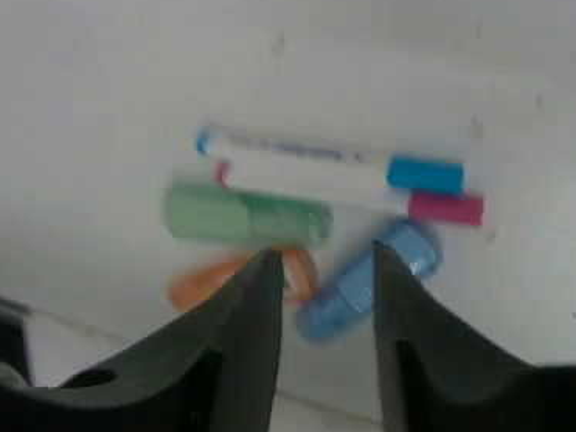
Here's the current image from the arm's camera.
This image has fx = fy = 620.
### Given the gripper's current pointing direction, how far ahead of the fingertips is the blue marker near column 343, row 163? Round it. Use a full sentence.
Ignoring sideways offset, the blue marker near column 343, row 163 is ahead of the fingertips along the gripper's pointing direction by 0.09 metres.

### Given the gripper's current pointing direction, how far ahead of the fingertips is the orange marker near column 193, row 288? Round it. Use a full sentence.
Ignoring sideways offset, the orange marker near column 193, row 288 is ahead of the fingertips along the gripper's pointing direction by 0.07 metres.

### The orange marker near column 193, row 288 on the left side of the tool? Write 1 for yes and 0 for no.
1

